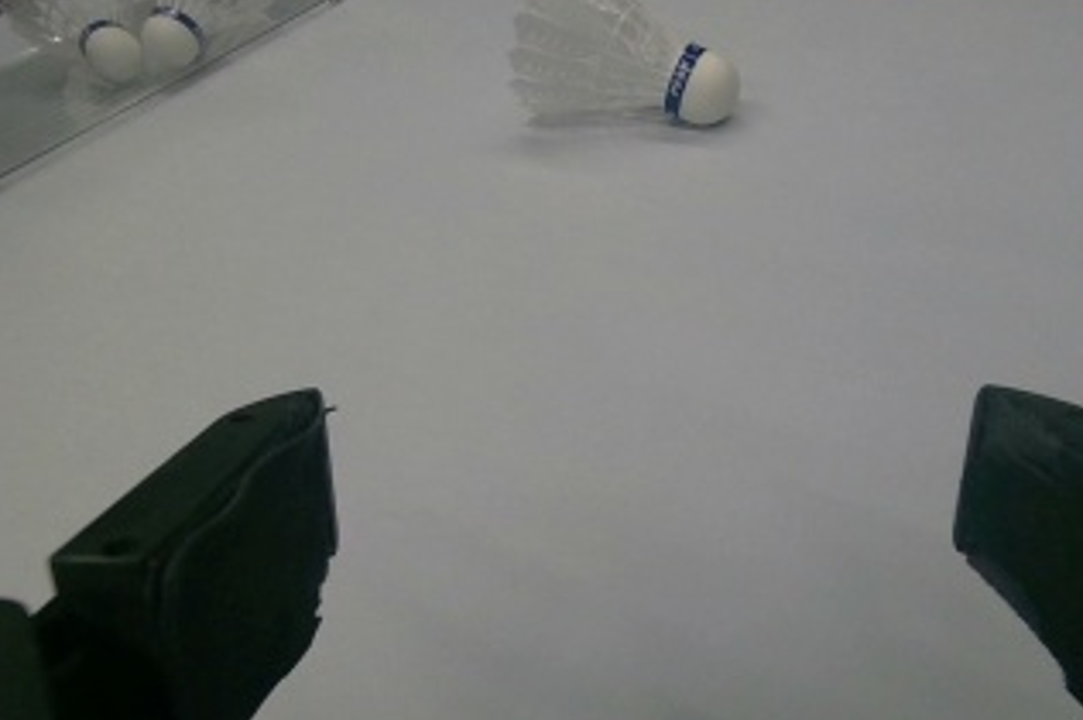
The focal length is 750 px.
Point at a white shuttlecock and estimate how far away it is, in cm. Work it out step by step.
Location: (601, 60)
Edges: (519, 39), (701, 46)
Apparent size = √((701 - 519)² + (46 - 39)²) = 182 px
Physical size ≈ 6.6 cm
Depth = focal length · physical size / apparent size = 750 · 6.6 / 182 = 27.2 cm
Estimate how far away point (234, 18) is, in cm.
41.3
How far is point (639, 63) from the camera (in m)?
0.270
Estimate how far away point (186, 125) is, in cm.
34.9
